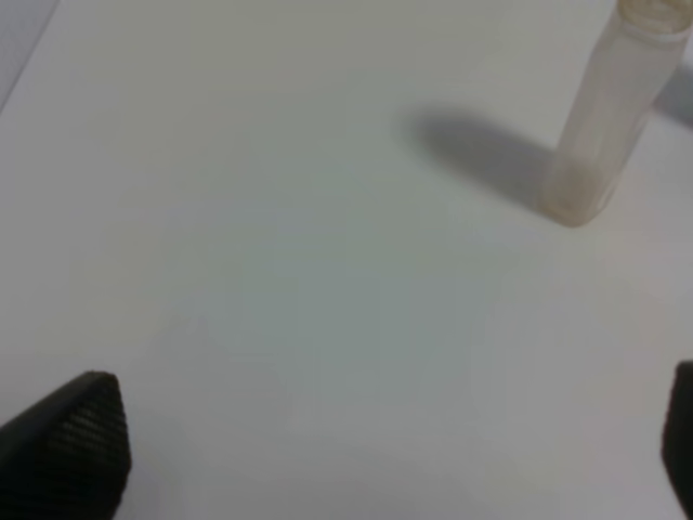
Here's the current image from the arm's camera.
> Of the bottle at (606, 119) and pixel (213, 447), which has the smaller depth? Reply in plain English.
pixel (213, 447)
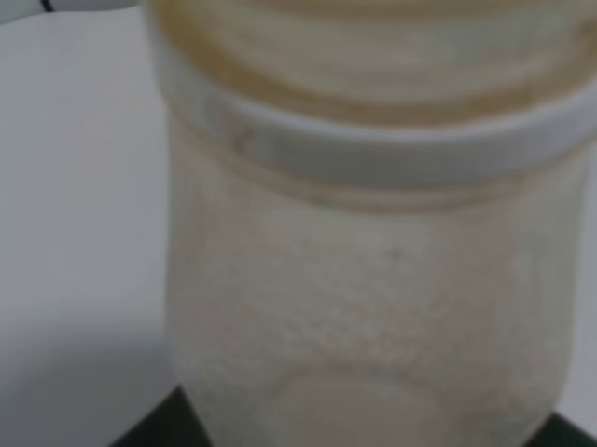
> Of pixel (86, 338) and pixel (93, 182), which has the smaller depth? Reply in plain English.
pixel (86, 338)
